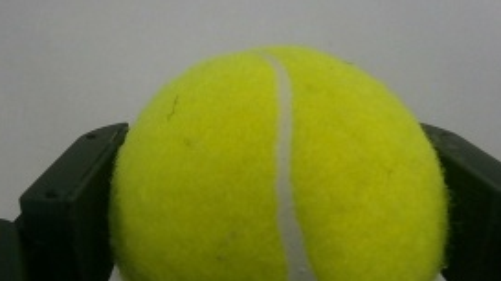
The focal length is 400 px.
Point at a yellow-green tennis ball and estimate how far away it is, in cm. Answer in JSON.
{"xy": [278, 208], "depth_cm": 6.2}
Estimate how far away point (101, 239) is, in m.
0.082
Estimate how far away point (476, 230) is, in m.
0.075
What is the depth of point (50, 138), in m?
0.147
